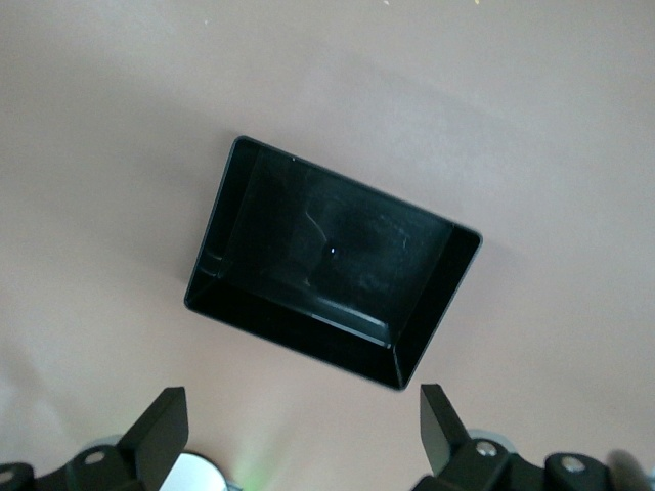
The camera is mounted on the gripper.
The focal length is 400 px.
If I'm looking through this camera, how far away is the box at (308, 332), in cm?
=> 56.8 cm
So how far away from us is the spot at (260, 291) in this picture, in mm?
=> 620 mm
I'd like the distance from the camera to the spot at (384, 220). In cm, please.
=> 57.3 cm
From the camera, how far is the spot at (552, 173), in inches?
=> 21.2 in
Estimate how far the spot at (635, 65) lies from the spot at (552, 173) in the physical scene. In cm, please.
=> 15.7 cm
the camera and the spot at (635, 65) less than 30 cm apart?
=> no
